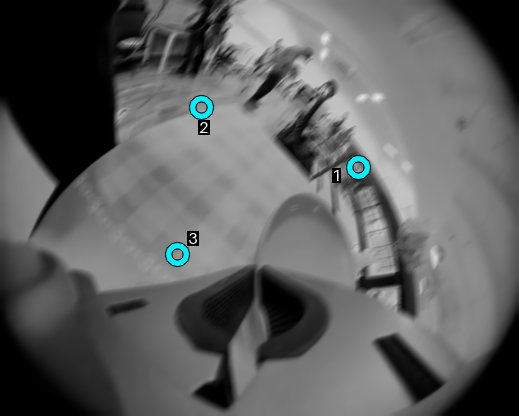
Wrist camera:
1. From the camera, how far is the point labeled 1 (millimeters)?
3287
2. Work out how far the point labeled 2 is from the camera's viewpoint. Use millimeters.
1298
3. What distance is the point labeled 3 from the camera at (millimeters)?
130
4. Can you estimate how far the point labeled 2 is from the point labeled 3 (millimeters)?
1954
